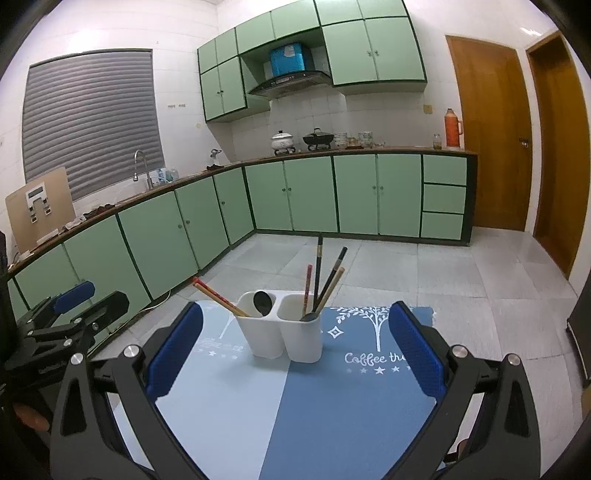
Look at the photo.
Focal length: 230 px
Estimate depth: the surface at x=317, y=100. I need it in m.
2.060 m
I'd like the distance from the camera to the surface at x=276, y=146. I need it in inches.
84.4 in
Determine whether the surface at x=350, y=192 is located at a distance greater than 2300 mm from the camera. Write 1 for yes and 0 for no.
0
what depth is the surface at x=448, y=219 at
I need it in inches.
60.2 in
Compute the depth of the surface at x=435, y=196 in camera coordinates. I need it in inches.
59.5 in
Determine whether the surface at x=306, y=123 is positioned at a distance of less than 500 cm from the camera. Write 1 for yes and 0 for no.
1
